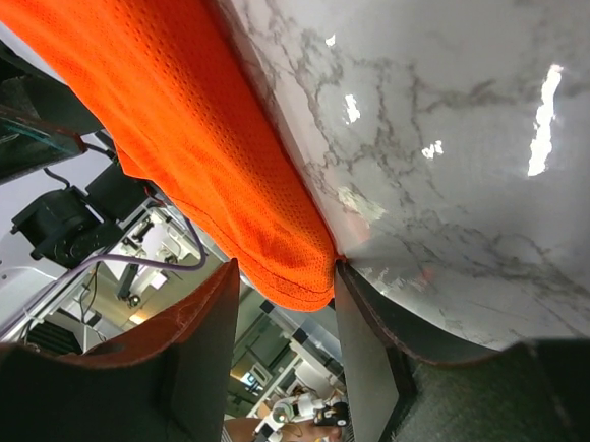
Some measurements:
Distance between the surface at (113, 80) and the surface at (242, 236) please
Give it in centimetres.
~7.5 cm.
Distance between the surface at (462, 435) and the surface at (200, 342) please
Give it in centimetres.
~5.6 cm.
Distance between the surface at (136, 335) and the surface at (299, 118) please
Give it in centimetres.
~5.6 cm.
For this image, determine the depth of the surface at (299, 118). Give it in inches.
~3.1 in.
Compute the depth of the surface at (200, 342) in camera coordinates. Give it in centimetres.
~8.7 cm.
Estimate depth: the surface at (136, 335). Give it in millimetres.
~82 mm.
